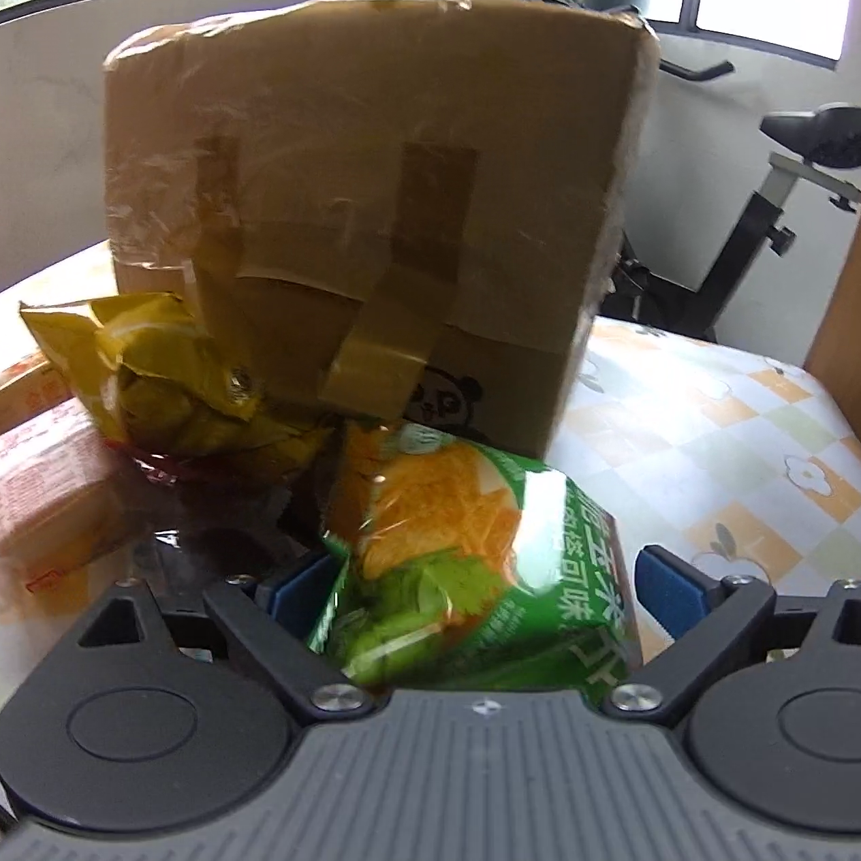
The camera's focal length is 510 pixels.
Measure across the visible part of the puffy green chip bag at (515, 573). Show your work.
Physical size ≈ 7.0 cm
Opposite edges: (337, 548), (619, 589)
Apparent size = sqrt((619 - 337)^2 + (589 - 548)^2) = 285 px
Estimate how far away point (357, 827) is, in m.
0.036
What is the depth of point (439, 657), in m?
0.096
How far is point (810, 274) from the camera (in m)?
0.910
